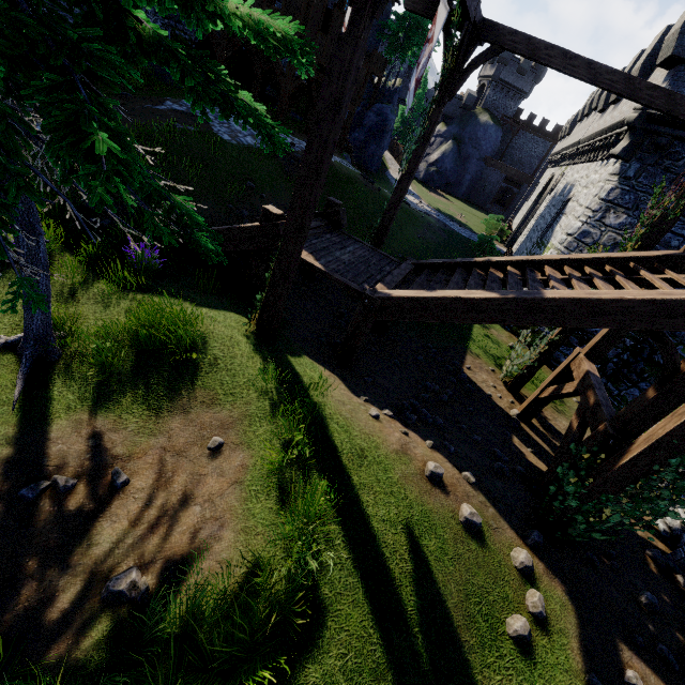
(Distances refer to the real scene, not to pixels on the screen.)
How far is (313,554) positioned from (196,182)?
10.1 meters

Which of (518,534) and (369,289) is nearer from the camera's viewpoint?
(518,534)

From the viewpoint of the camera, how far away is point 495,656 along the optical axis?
403cm

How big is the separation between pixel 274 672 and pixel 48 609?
2152 mm

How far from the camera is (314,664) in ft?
10.7

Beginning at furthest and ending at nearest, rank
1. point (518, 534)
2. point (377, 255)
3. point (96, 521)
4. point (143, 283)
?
1. point (377, 255)
2. point (143, 283)
3. point (518, 534)
4. point (96, 521)

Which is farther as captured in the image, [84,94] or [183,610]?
[183,610]

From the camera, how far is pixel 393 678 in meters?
3.43

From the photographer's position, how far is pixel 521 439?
8.95m

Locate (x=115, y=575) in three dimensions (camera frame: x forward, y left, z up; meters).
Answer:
(3.46, 2.30, -2.35)

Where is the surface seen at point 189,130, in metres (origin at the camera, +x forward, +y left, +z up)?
(11.54, 5.14, 7.16)

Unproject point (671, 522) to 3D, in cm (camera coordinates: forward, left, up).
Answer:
(752, -722, -396)

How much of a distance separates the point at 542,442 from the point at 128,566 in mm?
9541

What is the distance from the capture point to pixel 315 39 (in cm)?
1558

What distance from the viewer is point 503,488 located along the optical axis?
20.1 ft

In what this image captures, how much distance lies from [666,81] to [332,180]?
12017 millimetres

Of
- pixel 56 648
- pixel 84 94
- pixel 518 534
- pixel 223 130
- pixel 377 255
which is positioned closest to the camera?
pixel 84 94

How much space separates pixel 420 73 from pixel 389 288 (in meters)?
5.21

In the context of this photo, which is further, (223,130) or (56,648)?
(223,130)

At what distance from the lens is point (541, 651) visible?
14.0ft

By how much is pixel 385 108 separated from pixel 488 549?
37659mm

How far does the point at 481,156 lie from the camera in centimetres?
4669

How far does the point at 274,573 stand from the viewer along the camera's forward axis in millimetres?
3514
